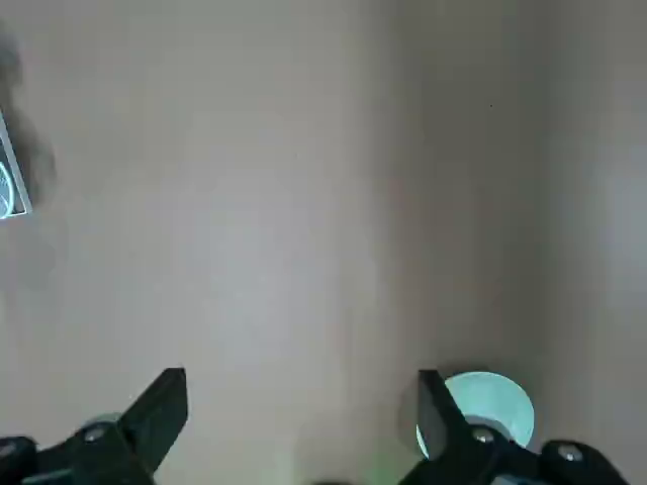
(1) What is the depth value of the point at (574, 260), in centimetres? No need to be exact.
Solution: 63
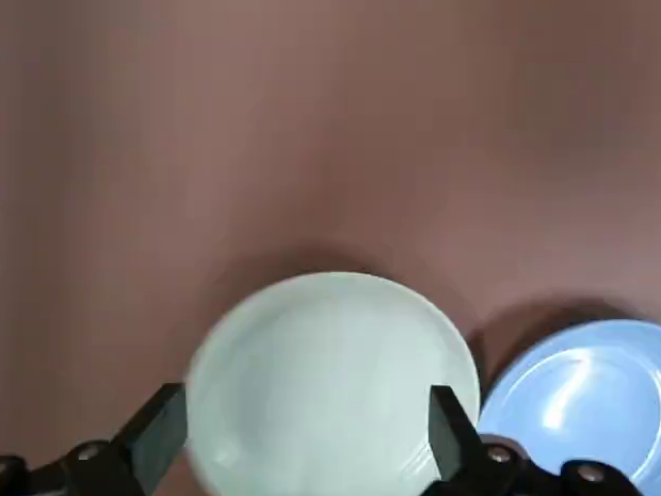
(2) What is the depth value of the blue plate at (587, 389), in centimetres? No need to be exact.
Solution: 32
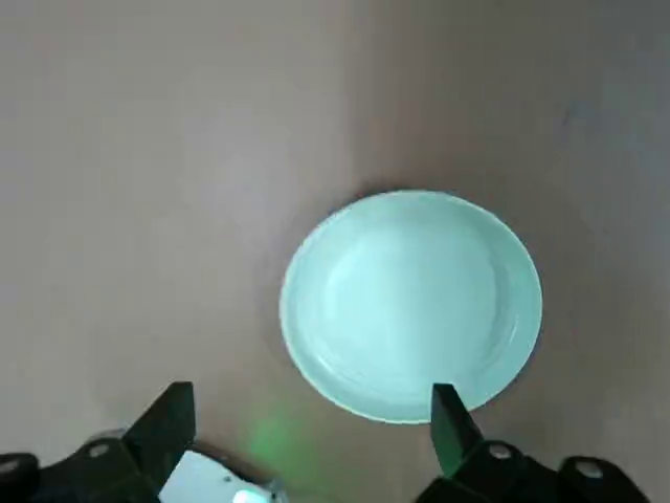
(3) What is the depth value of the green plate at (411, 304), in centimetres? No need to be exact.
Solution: 32
